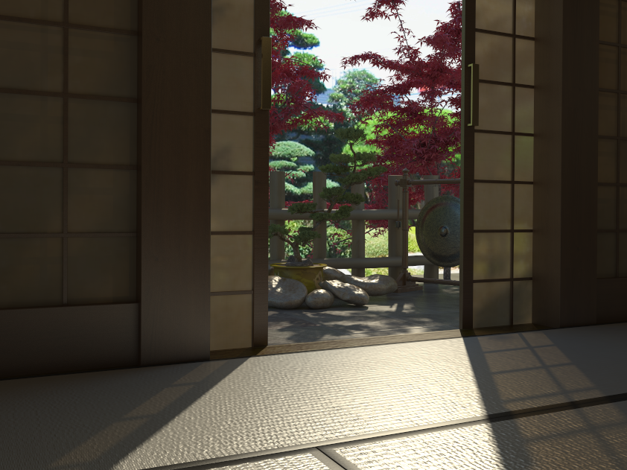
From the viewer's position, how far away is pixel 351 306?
4723 mm

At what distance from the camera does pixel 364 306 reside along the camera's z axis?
186 inches

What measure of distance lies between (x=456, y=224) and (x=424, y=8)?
18.4 ft

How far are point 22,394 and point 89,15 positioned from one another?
4.37 feet

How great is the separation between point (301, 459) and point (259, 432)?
0.21 meters

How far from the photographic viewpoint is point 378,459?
4.96 ft

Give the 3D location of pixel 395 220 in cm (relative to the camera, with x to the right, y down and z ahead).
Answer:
(77, -14, 615)

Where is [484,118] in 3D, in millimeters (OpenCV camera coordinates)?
(857, -583, 3302)

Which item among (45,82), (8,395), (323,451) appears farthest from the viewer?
(45,82)

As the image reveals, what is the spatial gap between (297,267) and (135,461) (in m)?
3.40

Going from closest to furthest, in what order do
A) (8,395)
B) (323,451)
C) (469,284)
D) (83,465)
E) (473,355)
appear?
(83,465)
(323,451)
(8,395)
(473,355)
(469,284)

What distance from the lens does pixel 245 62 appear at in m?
2.75

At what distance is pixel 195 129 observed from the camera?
2.46m

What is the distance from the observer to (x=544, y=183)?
11.0 feet

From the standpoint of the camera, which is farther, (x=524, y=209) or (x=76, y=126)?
(x=524, y=209)

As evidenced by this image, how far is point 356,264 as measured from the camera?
5.85m

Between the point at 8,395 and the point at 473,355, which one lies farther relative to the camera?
the point at 473,355

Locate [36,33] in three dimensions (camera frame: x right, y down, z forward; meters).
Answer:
(-0.97, -0.71, 2.30)

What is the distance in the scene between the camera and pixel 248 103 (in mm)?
2760

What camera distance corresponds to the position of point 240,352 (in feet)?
8.78

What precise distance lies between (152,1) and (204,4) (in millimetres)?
196

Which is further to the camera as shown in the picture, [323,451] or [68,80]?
[68,80]

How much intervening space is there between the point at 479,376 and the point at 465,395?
0.87 ft
